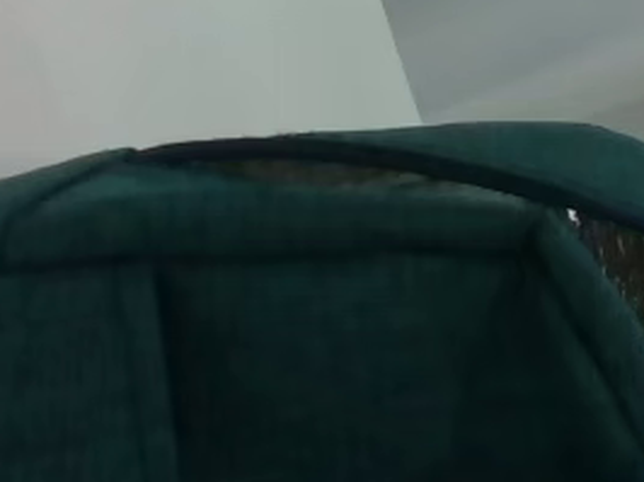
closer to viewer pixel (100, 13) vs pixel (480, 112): pixel (100, 13)
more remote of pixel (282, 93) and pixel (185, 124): pixel (282, 93)
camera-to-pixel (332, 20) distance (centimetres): 73.5
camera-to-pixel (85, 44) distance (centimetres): 46.9
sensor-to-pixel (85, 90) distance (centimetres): 45.7
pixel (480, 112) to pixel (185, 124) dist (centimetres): 78.7
